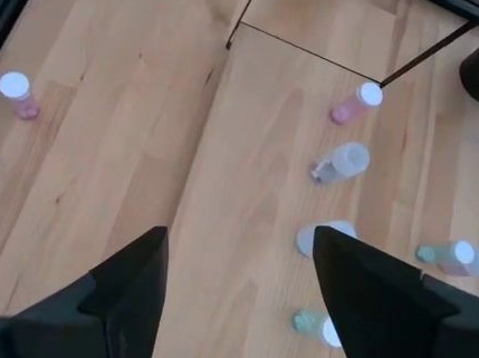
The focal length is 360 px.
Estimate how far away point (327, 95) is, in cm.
44.1
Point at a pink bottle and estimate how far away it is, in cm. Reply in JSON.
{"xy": [367, 96], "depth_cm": 37.7}
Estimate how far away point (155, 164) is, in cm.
41.6
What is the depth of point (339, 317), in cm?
8.8
